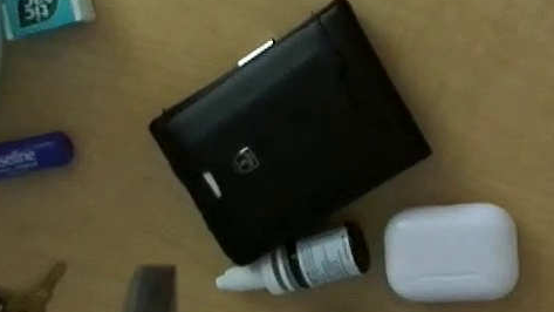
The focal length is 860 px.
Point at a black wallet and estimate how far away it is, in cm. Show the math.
Position in the image: (286, 141)
Edge pixels: (193, 200), (386, 76)
Size in the image = sqrt((386 - 193)**2 + (200 - 76)**2) = 229 px
Physical size ~ 10.6 cm
Depth = focal length * physical size / size in the image = 860 * 10.6 / 229 = 39.8 cm
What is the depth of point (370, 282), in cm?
42.3
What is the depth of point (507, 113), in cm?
39.1
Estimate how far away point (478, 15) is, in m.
0.39
